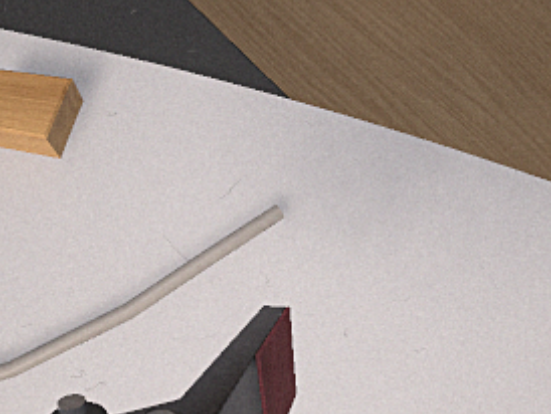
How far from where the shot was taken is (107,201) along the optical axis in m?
0.200

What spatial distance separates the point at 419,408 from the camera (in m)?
0.174

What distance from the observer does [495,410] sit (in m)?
0.174

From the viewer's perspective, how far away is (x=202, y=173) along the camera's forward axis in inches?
8.10

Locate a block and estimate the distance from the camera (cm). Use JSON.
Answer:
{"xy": [25, 111], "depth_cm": 19.0}

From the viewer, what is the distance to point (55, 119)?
0.627 ft

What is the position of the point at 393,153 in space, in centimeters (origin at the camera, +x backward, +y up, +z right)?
(-21.3, 2.4, 5.3)

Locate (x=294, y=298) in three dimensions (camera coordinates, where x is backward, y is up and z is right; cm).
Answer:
(-18.9, -3.6, 0.7)

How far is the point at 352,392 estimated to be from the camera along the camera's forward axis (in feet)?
0.578

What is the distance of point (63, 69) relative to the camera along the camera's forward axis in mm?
222

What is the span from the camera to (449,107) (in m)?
0.937
